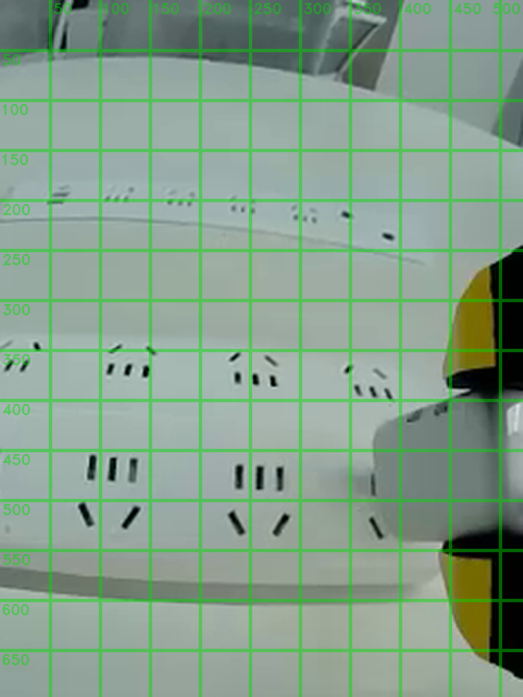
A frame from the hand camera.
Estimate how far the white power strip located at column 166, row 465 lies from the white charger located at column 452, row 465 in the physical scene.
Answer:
0.084 meters
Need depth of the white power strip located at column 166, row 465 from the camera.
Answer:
0.140 meters
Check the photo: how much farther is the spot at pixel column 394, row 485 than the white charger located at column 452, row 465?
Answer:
0.021 meters
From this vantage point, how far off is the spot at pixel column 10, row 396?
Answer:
0.145 meters
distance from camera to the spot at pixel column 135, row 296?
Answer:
0.237 meters
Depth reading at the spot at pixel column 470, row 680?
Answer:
0.131 meters
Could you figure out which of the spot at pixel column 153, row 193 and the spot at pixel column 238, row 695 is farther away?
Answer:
The spot at pixel column 153, row 193
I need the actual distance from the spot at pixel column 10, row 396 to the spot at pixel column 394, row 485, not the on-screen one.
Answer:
0.127 meters
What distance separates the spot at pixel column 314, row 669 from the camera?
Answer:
0.127 meters
